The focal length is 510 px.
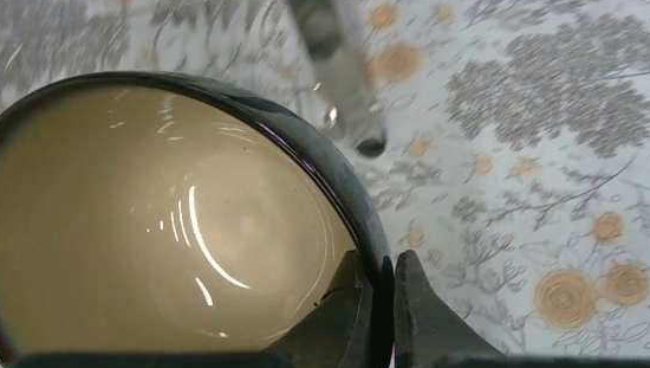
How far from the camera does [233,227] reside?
182 millimetres

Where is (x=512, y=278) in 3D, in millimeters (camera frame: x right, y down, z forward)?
(125, 63, 325)

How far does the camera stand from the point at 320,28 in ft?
0.719

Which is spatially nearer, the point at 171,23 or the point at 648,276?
the point at 648,276

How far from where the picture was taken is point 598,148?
12.99 inches

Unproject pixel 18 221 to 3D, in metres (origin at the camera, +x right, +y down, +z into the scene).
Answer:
(-0.088, 0.011, 0.159)

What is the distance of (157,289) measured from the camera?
0.597ft

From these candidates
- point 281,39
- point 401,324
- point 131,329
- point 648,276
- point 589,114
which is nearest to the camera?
point 401,324

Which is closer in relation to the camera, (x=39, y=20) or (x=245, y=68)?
(x=245, y=68)

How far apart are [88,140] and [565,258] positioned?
0.286 m

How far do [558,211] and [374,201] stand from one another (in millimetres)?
125

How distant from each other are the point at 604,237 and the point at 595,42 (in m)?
0.139

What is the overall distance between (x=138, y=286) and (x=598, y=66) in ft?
1.061

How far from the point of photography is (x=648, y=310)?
303mm

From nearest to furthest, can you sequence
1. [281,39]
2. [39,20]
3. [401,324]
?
[401,324] → [281,39] → [39,20]

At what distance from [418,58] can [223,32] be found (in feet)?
0.497

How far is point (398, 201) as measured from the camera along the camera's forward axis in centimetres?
35.2

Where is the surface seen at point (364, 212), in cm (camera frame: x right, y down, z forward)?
(1.0, 0.7, 12.8)

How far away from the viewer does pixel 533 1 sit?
36.0cm

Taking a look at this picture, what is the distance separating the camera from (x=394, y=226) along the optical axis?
1.144 ft

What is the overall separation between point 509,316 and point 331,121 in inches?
7.21

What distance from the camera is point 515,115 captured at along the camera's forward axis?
347 mm
